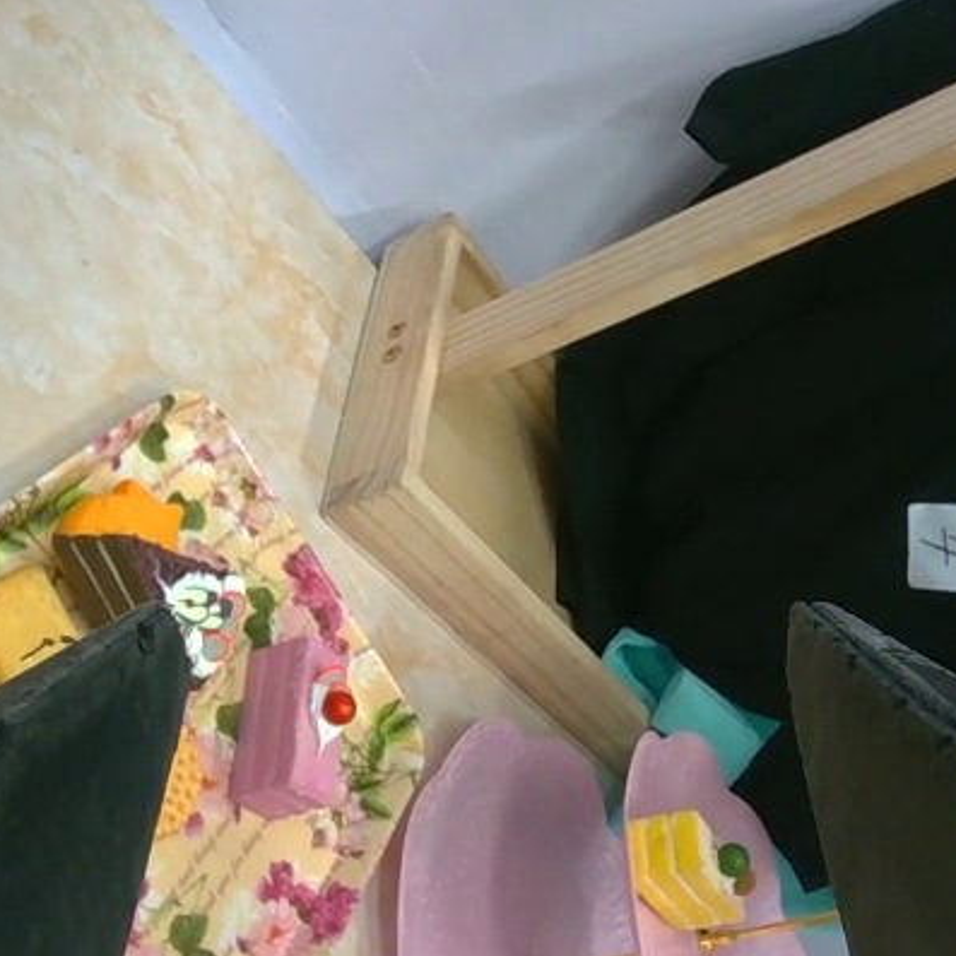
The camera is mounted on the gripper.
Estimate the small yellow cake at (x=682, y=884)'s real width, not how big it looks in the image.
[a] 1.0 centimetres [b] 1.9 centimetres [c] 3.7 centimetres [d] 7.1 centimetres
[c]

